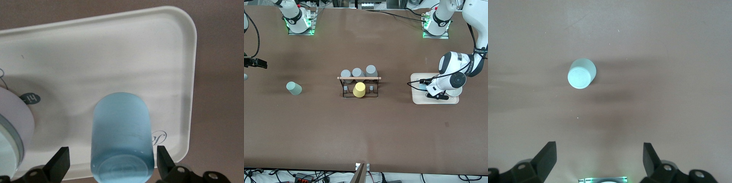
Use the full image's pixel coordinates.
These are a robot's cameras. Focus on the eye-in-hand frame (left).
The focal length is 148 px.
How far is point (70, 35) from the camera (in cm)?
15.4
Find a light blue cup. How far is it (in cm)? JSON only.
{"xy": [122, 133], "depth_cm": 12.7}
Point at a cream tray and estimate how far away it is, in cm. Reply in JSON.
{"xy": [114, 50], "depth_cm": 16.2}
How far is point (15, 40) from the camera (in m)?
0.154
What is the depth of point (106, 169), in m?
0.120
